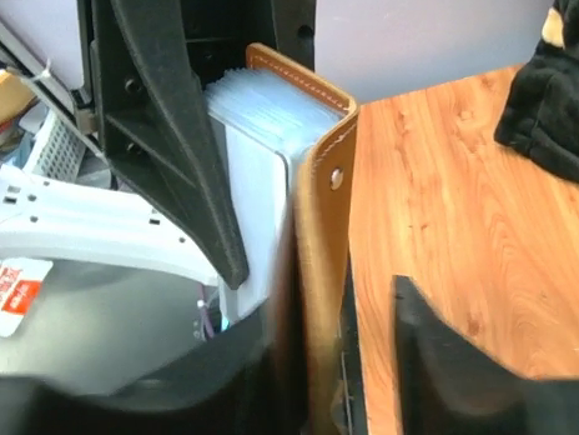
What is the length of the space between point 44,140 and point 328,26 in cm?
38.7

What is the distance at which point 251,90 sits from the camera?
0.170 meters

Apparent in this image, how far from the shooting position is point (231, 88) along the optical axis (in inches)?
6.87

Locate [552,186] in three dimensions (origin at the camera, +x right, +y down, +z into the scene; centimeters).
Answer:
(28.9, -3.4, 55.4)

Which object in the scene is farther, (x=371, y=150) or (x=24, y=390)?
(x=371, y=150)

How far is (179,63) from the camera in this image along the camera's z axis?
0.168 metres

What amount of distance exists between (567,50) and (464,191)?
18.3cm

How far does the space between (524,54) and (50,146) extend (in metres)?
0.631

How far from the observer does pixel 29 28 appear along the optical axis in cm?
67.1

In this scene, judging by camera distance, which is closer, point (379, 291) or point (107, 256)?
point (107, 256)

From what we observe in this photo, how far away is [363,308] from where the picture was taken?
0.561 m

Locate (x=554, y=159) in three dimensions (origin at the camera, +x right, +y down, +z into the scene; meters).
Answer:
(0.289, -0.063, 0.549)

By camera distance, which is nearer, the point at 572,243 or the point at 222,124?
the point at 222,124

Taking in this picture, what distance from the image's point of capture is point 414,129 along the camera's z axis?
0.670 m

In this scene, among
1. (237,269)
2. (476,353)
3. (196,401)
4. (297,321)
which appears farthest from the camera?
(237,269)

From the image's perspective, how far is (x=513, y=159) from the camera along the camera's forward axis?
59.1 cm

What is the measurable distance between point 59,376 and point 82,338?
0.156ft

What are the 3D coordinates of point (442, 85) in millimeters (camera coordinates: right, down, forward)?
(205, -176, 696)

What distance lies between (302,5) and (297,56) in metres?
0.018

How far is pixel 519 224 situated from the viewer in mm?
545

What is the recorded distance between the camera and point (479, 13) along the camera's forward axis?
643mm

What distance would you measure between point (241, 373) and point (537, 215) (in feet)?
1.756

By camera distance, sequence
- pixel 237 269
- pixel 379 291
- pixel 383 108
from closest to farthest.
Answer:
pixel 237 269 → pixel 379 291 → pixel 383 108
